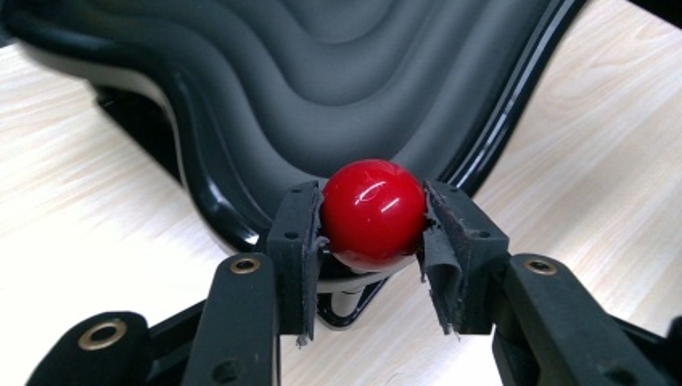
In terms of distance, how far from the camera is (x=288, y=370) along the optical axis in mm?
202

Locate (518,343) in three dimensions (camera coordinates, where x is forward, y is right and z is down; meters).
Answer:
(0.066, 0.034, 0.029)

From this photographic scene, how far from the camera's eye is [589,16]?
15.54 inches

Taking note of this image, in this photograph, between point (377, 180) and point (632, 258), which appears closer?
point (377, 180)

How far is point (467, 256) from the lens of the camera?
0.075 m

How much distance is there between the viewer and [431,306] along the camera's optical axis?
0.739ft

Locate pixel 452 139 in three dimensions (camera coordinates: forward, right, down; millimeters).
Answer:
(165, 53, -26)

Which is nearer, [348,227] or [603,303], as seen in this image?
[348,227]

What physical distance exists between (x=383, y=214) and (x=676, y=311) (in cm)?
26.9

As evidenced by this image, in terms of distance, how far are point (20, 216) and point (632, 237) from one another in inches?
17.37

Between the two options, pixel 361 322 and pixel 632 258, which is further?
pixel 632 258

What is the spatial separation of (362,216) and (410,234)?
0.57 inches

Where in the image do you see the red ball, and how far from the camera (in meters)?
(373,214), 0.089 meters

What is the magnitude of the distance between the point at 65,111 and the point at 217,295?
316 mm

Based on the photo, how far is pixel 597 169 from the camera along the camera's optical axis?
288mm

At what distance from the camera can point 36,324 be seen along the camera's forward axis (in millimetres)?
207

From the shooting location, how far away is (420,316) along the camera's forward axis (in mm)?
222

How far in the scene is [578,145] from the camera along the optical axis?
299 mm
